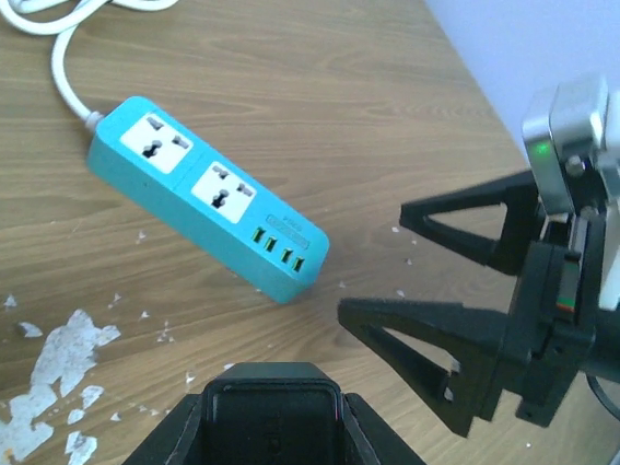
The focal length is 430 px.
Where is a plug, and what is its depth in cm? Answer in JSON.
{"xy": [144, 153], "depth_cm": 24.9}
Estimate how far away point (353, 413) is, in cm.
7.8
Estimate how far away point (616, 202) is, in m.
0.148
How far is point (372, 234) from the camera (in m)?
0.366
